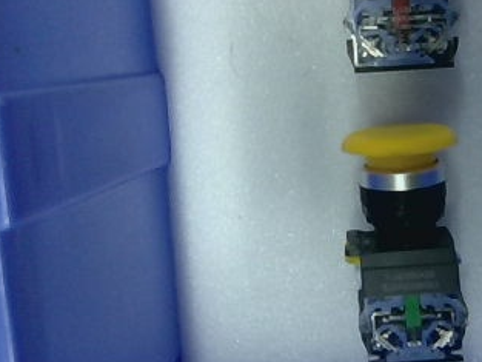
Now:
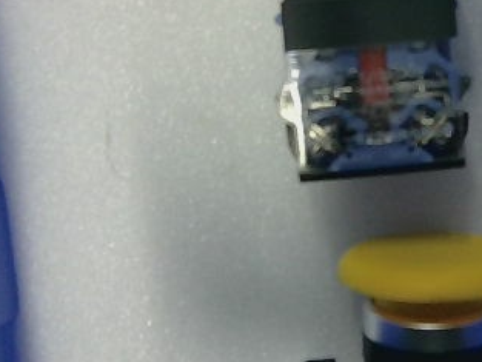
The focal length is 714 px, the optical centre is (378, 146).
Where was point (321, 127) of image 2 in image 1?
[368, 40]
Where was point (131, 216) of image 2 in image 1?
[243, 100]
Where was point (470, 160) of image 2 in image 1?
[460, 71]
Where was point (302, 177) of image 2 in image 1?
[356, 70]
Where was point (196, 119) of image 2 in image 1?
[286, 39]
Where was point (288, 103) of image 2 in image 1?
[348, 26]
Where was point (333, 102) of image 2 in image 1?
[376, 26]
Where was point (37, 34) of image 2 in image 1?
out of view
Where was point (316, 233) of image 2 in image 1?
[360, 116]
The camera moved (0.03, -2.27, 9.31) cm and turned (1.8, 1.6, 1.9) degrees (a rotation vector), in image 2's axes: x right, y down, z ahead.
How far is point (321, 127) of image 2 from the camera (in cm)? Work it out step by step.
Match in image 1: (368, 40)
Lens distortion: small
Without the rotation = (368, 40) rotated by (-1.8, -1.6, -1.9) degrees = (345, 63)
Disparity in y = 63 - 127 = -64 px
Pixels from centre = 63 - 146 = -83 px
Depth = (focal length * move down - pixels from centre * move ahead) / disparity = (714 * (-2.27) - (-83) * 9.31) / (-64) = (-1620.78 - (-772.73)) / (-64) = -848.05 / (-64) = 13.3 cm
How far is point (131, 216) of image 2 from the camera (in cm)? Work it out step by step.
Match in image 1: (243, 100)
Lens distortion: small
Without the rotation = (243, 100) rotated by (-1.8, -1.6, -1.9) degrees = (221, 127)
Disparity in x = 221 - 131 = 90 px
Pixels from centre = 221 - 378 = -157 px
Depth = (focal length * move right - pixels from centre * move ahead) / disparity = (714 * 0.03 - (-157) * 9.31) / 90 = (21.42 - (-1461.67)) / 90 = 1483.09 / 90 = 16.5 cm
